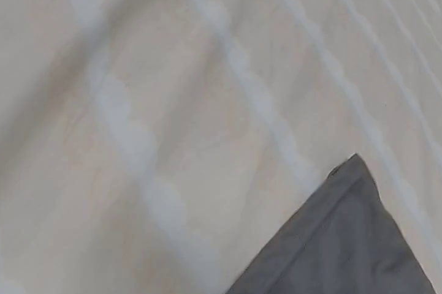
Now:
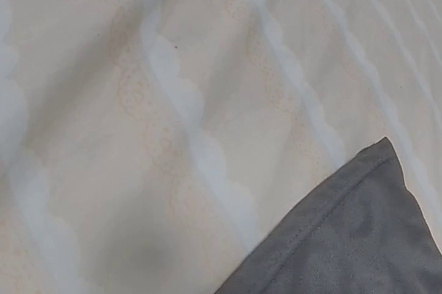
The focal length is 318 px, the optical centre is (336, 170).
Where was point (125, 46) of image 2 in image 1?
[72, 90]
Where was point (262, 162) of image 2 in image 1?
[224, 205]
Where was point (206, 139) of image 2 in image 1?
[161, 186]
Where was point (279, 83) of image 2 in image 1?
[244, 115]
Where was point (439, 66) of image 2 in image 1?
[428, 77]
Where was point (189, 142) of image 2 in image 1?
[142, 190]
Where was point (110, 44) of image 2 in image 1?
[55, 90]
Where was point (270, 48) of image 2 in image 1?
[233, 76]
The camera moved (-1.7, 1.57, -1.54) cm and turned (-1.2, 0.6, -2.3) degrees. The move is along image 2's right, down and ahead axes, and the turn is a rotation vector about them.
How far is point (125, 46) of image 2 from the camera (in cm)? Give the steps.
In image 1: (72, 90)
Lens distortion: too large to triangulate
Estimated depth ≈ 12.6 cm
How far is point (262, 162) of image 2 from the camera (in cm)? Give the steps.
In image 1: (224, 205)
Lens distortion: small
Corrected for the turn = (224, 205) rotated by (1.2, -0.6, 2.3) degrees = (219, 194)
Disparity in x = 219 − 262 = -43 px
Pixels from centre = 219 − 336 = -117 px
Depth = (focal length × move right − pixels from centre × move ahead) ÷ disparity = (318 × (-1.7) − (-117) × (-1.54)) ÷ (-43) = (-540.6 − 180.18) ÷ (-43) = -720.78 ÷ (-43) = 16.8 cm
